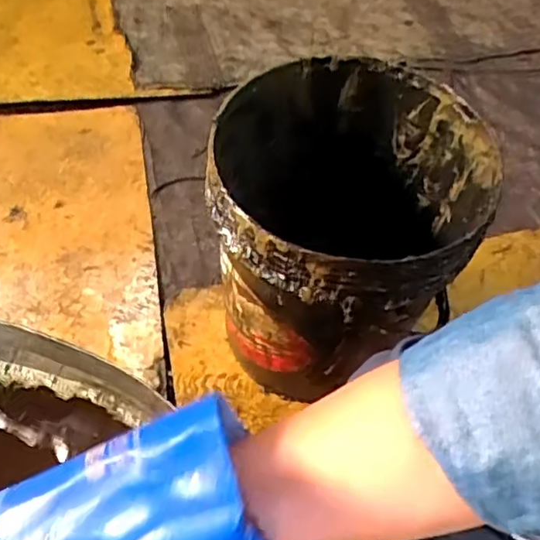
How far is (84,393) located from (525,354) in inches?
13.62

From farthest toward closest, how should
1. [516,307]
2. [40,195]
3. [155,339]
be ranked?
[40,195] > [155,339] > [516,307]

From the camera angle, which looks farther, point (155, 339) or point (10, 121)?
point (10, 121)

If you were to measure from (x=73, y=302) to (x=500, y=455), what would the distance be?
0.72 meters

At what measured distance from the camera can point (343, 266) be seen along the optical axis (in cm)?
53.6

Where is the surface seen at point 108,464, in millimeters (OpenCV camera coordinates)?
(-74, 90, 282)

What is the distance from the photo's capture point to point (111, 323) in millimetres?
861

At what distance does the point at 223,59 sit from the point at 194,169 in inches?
9.96

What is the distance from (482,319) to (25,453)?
1.142 ft

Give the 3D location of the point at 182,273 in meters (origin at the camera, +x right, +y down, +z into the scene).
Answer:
(-0.128, 0.005, 0.898)

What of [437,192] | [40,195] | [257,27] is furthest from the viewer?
[257,27]

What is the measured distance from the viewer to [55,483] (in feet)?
0.94

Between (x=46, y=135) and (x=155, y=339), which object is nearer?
(x=155, y=339)

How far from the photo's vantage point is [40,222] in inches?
38.16

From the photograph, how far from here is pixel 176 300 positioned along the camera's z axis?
87.2cm

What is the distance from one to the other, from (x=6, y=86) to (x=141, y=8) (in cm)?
31.6

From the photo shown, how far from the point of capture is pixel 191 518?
251 mm

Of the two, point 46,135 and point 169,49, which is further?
point 169,49

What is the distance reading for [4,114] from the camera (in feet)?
3.48

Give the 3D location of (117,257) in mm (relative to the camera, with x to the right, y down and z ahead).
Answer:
(-227, -19, 909)

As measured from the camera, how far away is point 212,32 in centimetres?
115.3

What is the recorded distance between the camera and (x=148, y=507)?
260mm
